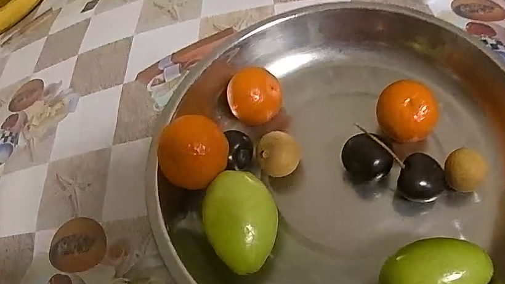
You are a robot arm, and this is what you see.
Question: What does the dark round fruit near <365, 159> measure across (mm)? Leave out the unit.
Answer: 25

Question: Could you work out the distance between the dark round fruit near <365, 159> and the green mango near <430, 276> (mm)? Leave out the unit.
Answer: 74

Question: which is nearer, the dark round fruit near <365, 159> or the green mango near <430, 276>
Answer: green mango

